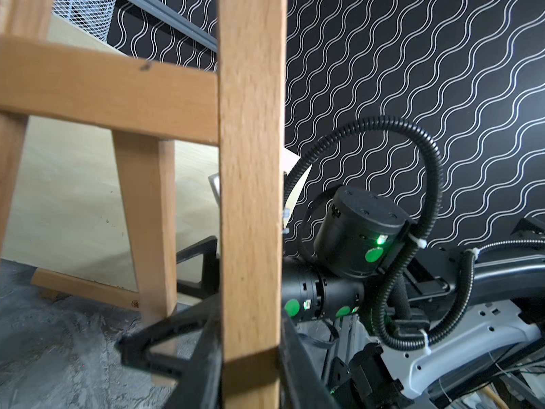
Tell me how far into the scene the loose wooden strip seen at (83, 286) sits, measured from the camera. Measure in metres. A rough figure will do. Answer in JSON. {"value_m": 0.31}
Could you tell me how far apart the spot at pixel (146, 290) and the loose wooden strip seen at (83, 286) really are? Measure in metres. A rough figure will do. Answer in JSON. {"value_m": 0.26}
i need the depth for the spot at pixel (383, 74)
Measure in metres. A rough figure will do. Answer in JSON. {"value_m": 0.62}
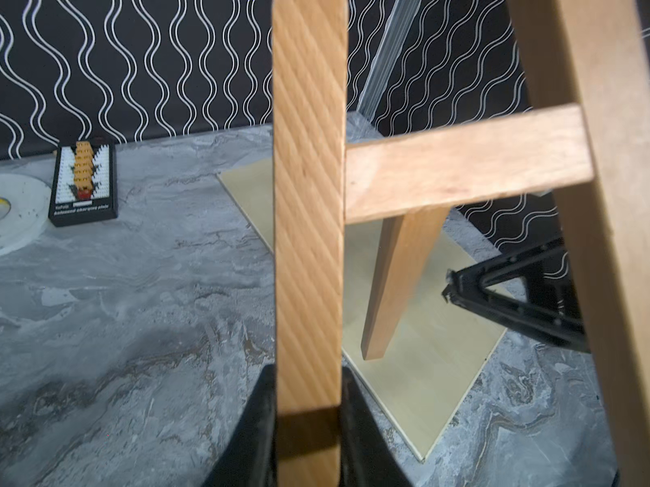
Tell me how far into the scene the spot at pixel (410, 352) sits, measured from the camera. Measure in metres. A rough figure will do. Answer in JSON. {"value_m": 0.37}
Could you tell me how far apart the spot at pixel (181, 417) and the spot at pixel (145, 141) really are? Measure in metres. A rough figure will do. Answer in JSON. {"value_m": 0.40}
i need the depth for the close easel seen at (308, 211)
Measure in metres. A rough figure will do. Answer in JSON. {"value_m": 0.06}
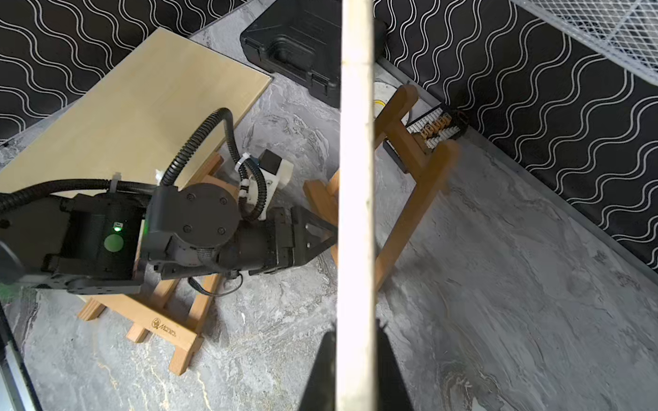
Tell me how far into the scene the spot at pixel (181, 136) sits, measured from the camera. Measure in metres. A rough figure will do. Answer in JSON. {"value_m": 0.59}
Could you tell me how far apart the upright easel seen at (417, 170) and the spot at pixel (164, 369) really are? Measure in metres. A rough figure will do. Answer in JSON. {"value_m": 0.41}
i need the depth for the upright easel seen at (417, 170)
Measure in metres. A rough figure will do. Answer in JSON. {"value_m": 0.30}
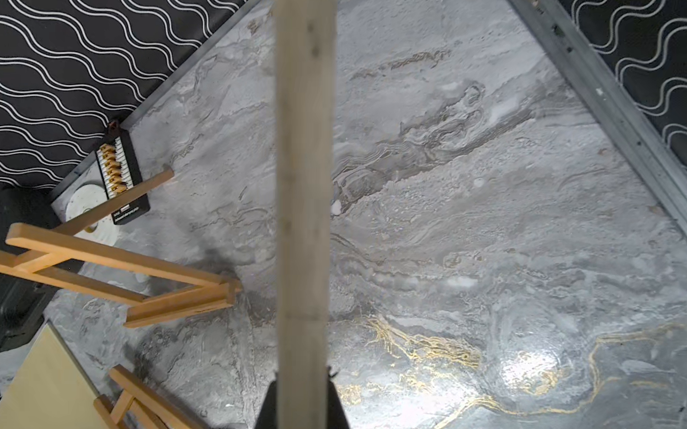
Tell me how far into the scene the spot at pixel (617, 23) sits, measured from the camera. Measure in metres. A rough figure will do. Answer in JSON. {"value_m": 0.35}
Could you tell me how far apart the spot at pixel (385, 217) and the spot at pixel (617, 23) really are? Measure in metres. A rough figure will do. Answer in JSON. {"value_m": 0.29}
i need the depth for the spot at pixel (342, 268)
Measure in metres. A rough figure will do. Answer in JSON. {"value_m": 0.44}
